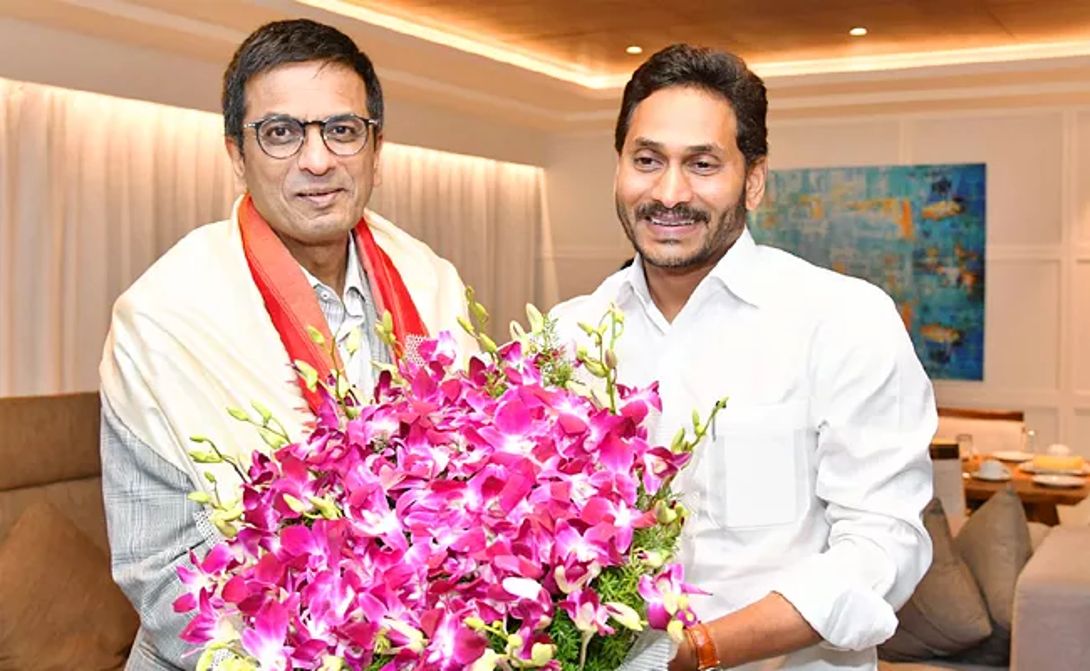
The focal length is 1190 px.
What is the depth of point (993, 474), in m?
5.730
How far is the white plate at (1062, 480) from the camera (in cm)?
562.5
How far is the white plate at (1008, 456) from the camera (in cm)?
628.1
